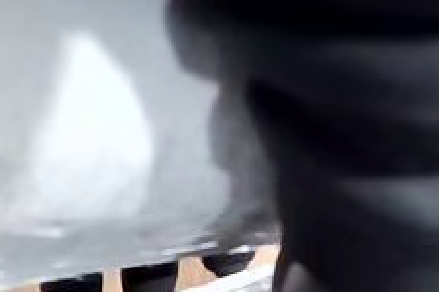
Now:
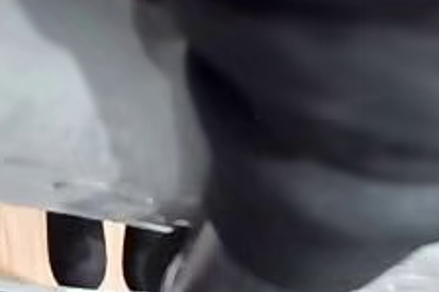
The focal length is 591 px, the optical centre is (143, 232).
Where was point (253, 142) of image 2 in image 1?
on the gripper
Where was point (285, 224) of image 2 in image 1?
on the gripper
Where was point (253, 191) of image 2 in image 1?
on the gripper
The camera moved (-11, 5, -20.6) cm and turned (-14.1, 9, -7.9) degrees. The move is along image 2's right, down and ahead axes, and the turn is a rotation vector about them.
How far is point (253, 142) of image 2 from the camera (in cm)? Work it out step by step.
In image 1: it moves with the camera, so can't triangulate
Depth by eye ~ 6.4 cm
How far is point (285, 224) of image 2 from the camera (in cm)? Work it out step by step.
In image 1: it moves with the camera, so can't triangulate
Depth by eye ~ 6.7 cm
